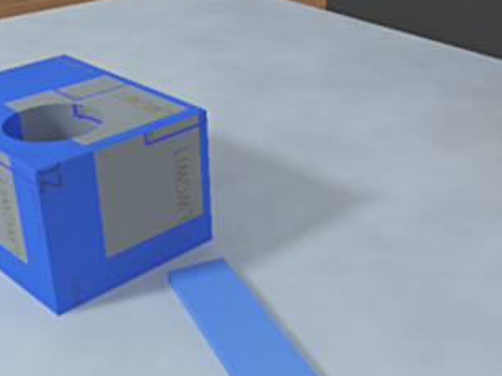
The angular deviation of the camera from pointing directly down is 62°.
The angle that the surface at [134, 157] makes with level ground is 90°.
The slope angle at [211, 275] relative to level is 0°.
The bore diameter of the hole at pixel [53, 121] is 39mm.
